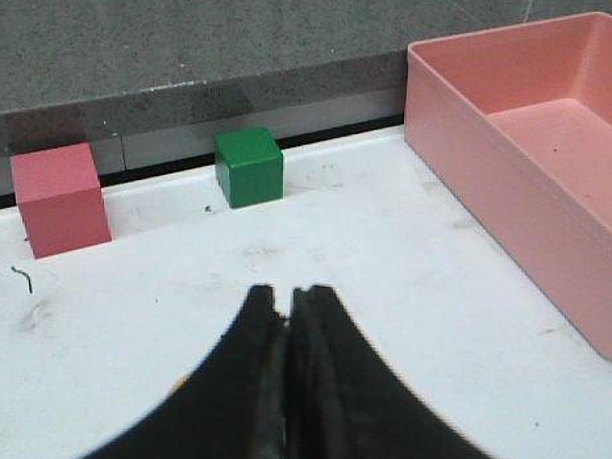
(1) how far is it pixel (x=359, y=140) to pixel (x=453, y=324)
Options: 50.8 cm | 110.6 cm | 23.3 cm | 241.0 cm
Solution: 23.3 cm
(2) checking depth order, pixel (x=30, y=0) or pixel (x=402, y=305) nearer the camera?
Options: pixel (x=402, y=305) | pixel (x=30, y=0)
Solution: pixel (x=402, y=305)
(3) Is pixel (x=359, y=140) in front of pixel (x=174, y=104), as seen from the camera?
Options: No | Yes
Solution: No
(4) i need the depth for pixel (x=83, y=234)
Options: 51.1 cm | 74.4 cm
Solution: 51.1 cm
